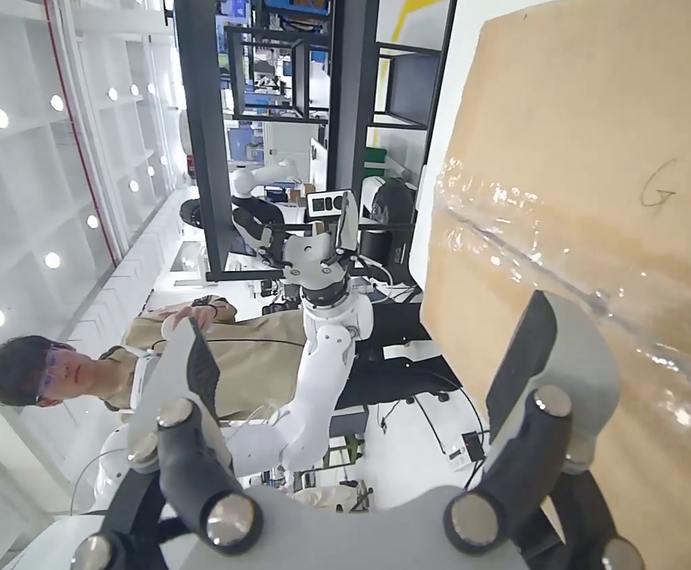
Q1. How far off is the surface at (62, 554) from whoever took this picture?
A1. About 33.6 cm

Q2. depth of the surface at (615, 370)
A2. About 7.1 cm

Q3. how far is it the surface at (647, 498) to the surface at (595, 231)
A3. About 11.1 cm

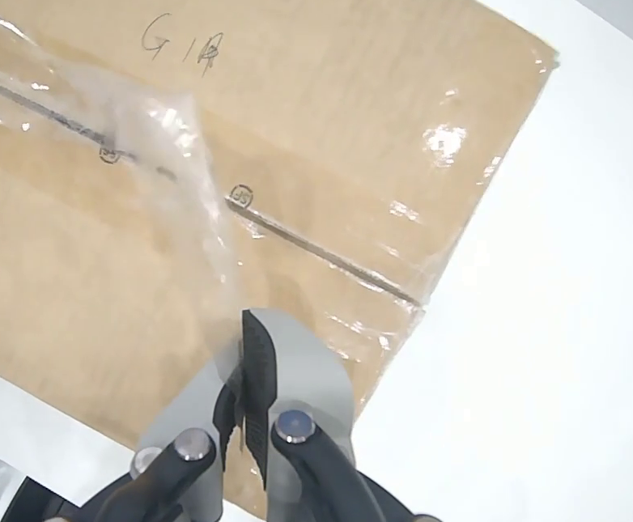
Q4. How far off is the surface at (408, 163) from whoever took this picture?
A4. About 17.8 cm

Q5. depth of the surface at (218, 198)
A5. About 16.9 cm

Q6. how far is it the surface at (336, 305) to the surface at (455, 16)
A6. About 13.6 cm

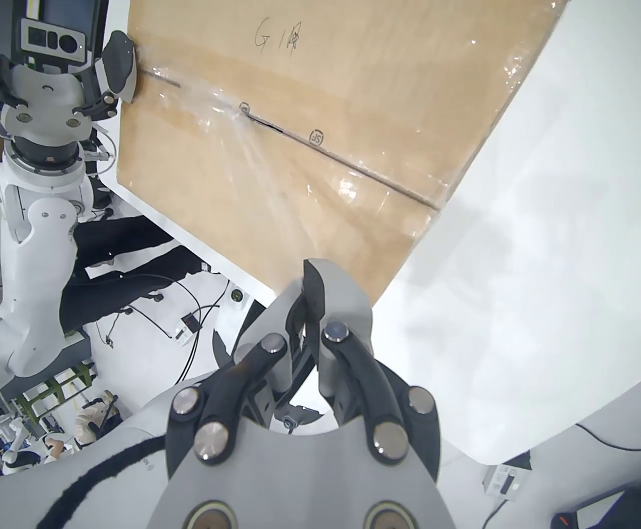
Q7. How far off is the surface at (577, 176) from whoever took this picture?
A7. About 22.5 cm

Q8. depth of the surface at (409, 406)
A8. About 6.6 cm

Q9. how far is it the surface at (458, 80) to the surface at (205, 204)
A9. About 21.1 cm

